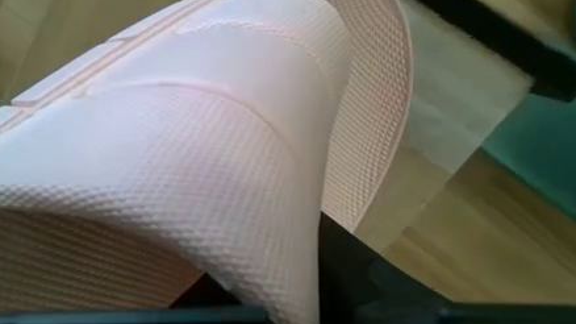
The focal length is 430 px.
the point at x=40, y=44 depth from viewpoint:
344 mm
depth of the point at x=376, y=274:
71 mm
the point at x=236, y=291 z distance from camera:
62 mm
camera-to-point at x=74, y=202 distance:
61 mm
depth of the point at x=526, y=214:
335 mm
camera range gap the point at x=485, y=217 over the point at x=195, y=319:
304 mm
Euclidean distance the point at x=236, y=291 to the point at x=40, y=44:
369 mm
